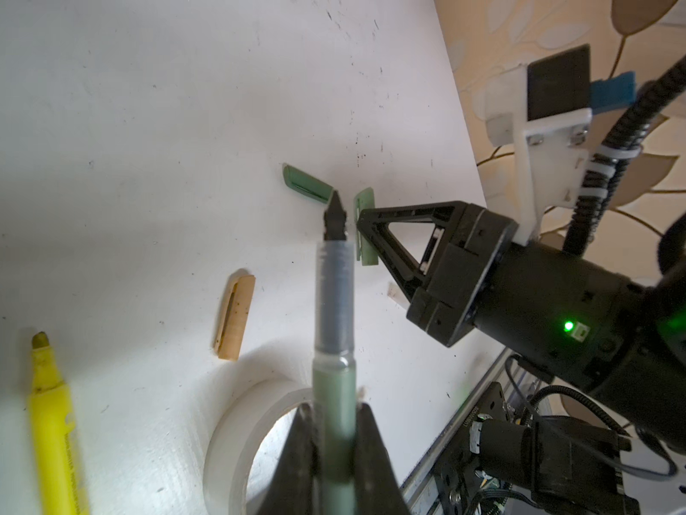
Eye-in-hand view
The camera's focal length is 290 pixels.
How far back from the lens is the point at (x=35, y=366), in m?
0.134 metres.
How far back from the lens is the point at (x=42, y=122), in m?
0.155 metres.
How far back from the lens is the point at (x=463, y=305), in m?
0.140 metres.
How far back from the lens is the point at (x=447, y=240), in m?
0.155 metres.
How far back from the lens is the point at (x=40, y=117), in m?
0.154 metres.
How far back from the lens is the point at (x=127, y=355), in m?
0.163 metres.
